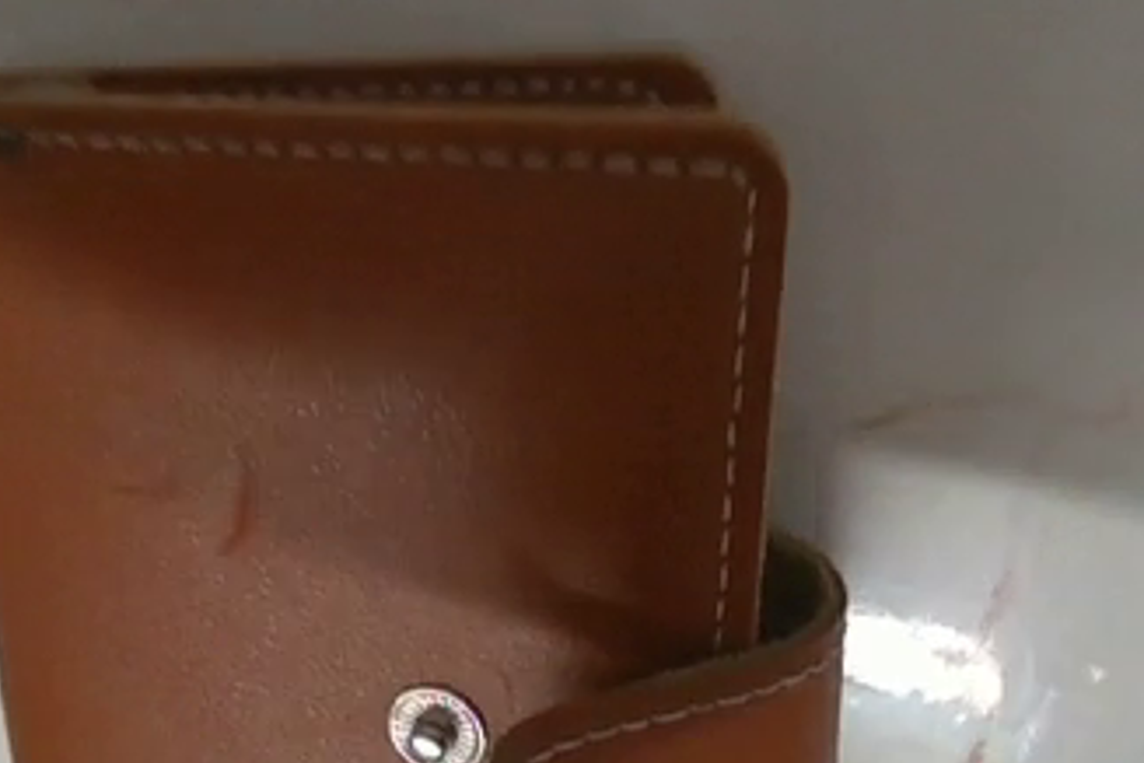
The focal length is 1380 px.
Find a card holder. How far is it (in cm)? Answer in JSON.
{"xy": [365, 369], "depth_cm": 11.1}
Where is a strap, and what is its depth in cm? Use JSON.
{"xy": [715, 754], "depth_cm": 10.8}
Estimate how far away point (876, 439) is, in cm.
12.1
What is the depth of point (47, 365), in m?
0.123
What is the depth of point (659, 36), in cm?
11.5
